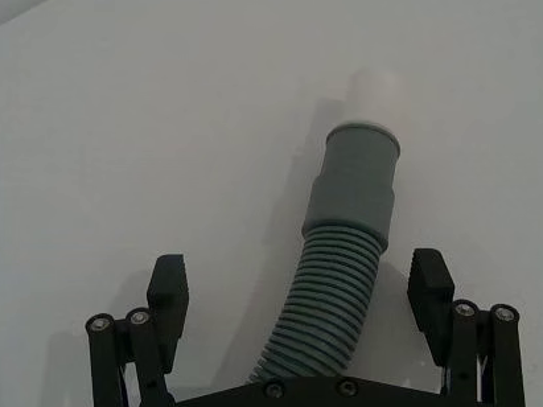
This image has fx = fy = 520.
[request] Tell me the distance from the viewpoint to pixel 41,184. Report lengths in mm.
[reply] Approx. 206 millimeters
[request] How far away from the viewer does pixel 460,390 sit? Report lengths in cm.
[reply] Approx. 12.3 centimeters
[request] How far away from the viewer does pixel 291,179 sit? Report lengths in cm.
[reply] Approx. 19.8 centimeters
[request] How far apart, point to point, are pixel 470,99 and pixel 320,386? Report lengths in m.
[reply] Approx. 0.143 meters
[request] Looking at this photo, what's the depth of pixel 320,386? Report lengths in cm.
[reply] Approx. 11.3 centimeters
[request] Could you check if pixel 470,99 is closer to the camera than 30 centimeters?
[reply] Yes
